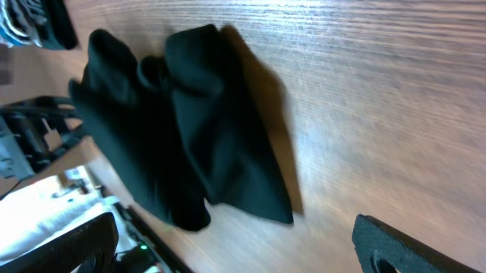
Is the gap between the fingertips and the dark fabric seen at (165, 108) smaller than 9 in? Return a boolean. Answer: true
